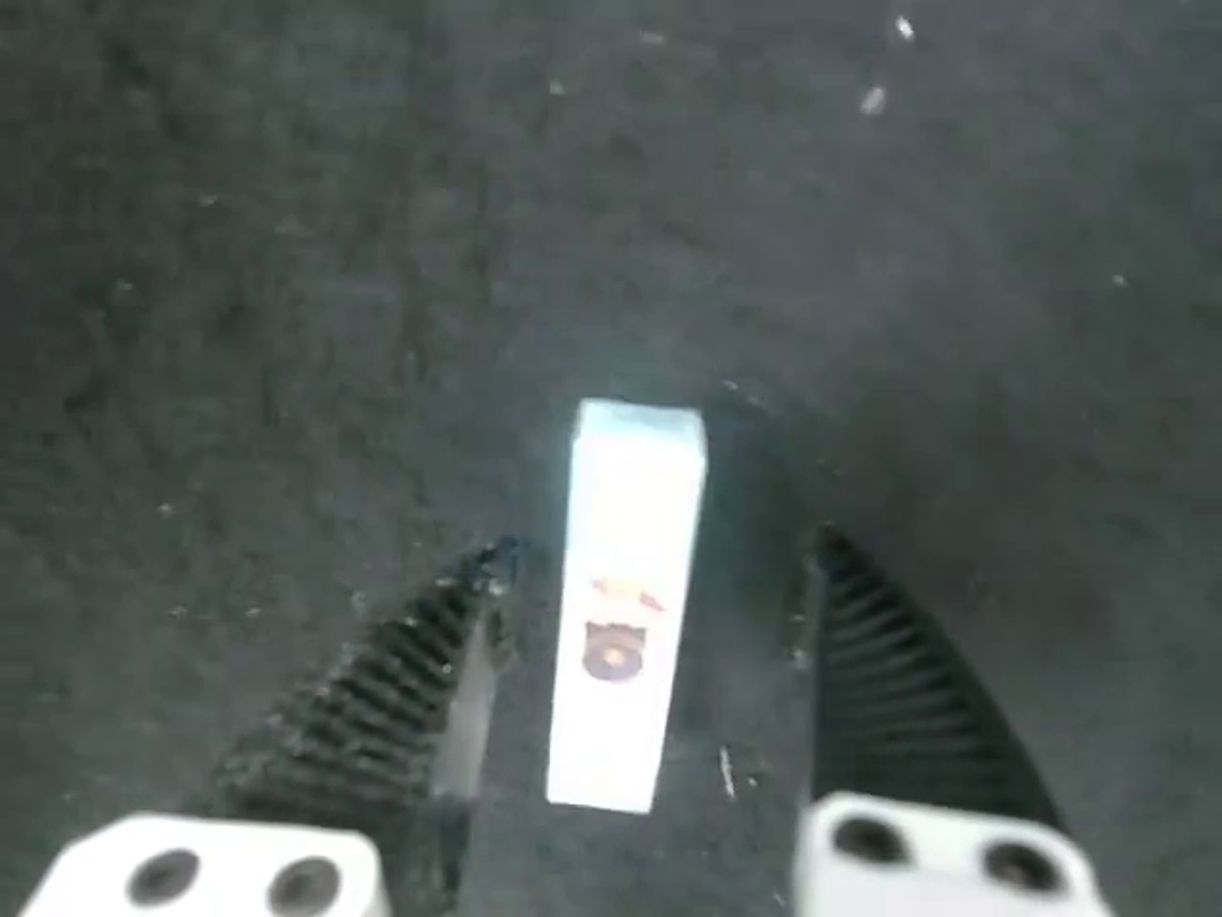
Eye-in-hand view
Question: Checking: how far is the eraser at [629, 608] from the counter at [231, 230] (centimeters)?
Answer: 7.3

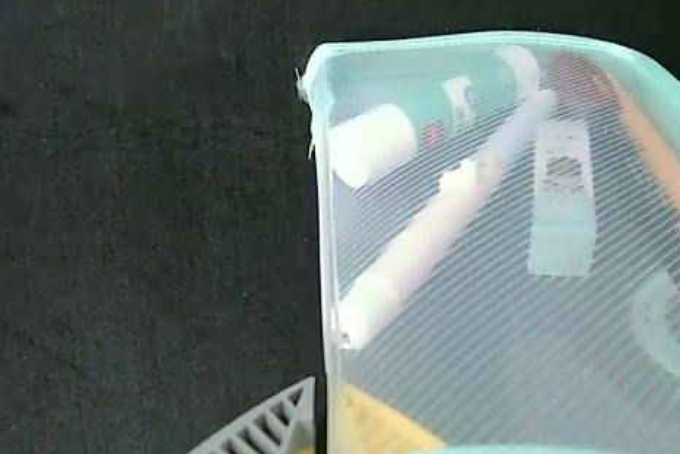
Question: Checking: how far is the small white block at [559, 193] from the white pen at [418, 244] (centimeters)?
Answer: 5.3

